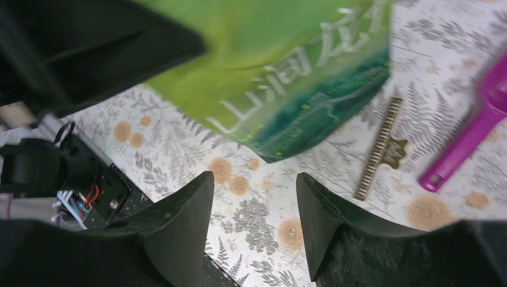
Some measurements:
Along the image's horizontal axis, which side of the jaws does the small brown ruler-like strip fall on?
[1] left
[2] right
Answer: 2
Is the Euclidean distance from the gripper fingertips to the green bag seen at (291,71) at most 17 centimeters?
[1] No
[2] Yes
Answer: 2
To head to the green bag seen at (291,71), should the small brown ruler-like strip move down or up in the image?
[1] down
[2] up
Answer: 2
